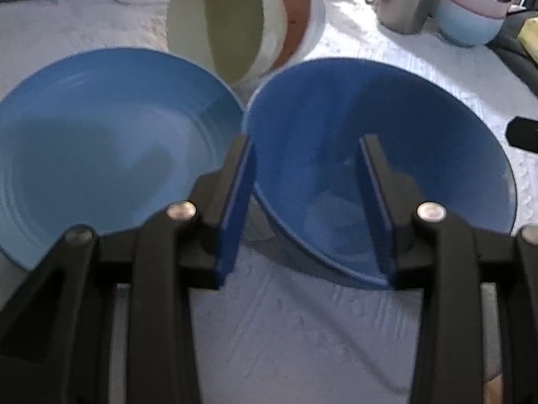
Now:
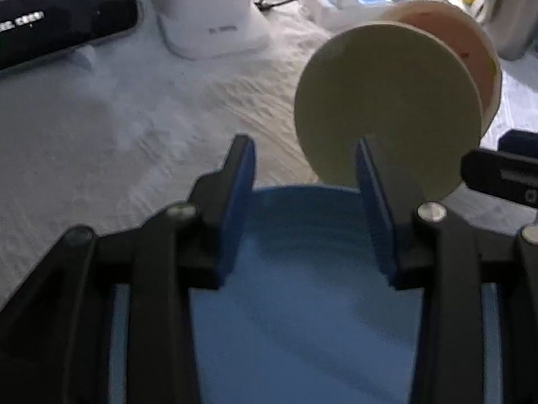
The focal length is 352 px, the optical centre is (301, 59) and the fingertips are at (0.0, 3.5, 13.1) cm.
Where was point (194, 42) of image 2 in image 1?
out of view
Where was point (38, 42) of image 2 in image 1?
out of view
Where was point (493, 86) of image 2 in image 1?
[310, 19]
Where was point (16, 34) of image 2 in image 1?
out of view
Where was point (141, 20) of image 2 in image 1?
out of view
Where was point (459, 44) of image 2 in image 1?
out of view
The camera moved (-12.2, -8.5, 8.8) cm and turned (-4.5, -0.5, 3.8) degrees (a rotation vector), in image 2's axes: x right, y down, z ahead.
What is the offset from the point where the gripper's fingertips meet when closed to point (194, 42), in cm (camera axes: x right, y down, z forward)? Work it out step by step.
Same point in image 1: out of view, so can't triangulate
Depth by eye ~ 30.3 cm
Right of the camera ~ -9.5 cm
Down from the camera ~ -1.5 cm
From the fingertips = (right, down, depth) - fingertips = (-9.5, -1.5, 30.3) - (0.0, 3.5, 13.1) = (-9.5, -5.0, 17.2) cm
Between the fingers? no
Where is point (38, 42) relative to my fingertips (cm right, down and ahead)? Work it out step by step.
Same point in image 1: out of view, so can't triangulate
Depth by eye ~ 23.6 cm
Right of the camera ~ -22.3 cm
Down from the camera ~ -1.5 cm
From the fingertips = (right, down, depth) - fingertips = (-22.3, -1.5, 23.6) - (0.0, 3.5, 13.1) = (-22.3, -5.0, 10.5) cm
Between the fingers? no
